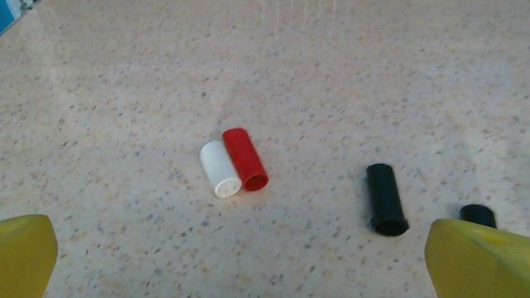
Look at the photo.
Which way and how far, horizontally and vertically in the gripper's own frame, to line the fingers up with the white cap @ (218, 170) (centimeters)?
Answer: left 1.1, down 5.5
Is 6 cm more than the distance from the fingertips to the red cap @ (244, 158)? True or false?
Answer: false
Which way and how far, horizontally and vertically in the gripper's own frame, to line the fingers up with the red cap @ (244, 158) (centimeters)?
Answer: right 0.4, down 5.1
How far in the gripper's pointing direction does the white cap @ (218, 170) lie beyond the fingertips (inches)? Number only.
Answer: 3.9
